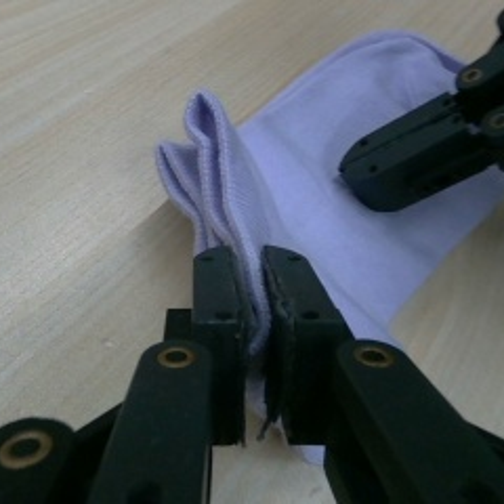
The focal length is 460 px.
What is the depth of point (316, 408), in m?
0.078
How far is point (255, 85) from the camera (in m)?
0.179
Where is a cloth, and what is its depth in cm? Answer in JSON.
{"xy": [261, 194], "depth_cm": 13.8}
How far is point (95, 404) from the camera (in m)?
0.117
